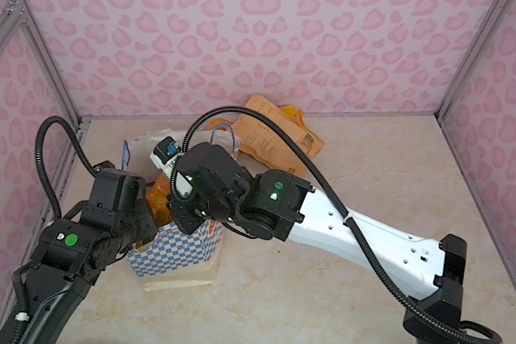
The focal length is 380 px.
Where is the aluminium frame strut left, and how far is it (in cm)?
(7, 23), 87.7 cm
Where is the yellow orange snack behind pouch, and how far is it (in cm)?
(290, 109), 117.8 cm
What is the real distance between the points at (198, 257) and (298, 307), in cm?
25.9
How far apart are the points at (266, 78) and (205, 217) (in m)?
0.670
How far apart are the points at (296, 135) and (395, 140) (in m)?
0.343
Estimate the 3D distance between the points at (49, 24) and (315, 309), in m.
0.967
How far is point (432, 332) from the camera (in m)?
0.485
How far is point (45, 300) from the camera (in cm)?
43.4
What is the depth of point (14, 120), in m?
0.960
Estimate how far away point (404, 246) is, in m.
0.463
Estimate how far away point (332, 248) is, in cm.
48.6
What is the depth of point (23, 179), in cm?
98.8
